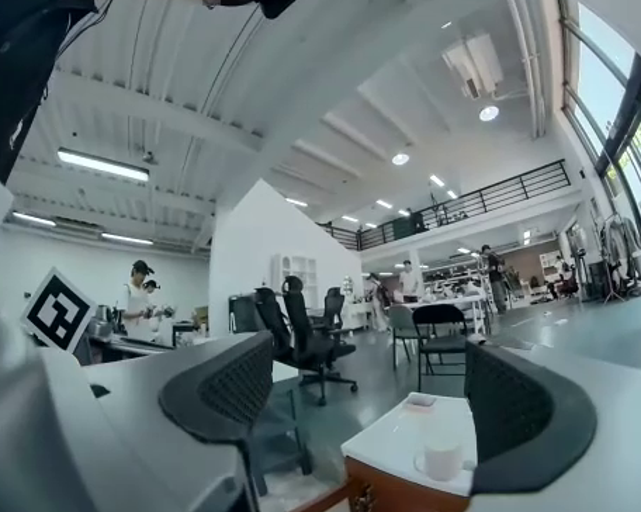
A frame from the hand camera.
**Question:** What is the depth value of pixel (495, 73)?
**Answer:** The range from the camera to pixel (495, 73) is 2.52 m.

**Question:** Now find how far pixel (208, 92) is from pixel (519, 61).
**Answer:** Taking depth into account, pixel (519, 61) and pixel (208, 92) are 5.56 m apart.

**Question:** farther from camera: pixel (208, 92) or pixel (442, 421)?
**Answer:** Between pixel (208, 92) and pixel (442, 421), the object deeper in the scene is pixel (208, 92).

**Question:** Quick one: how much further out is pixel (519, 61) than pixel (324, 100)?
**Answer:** The offset in depth of pixel (519, 61) relative to pixel (324, 100) is 0.74 m.

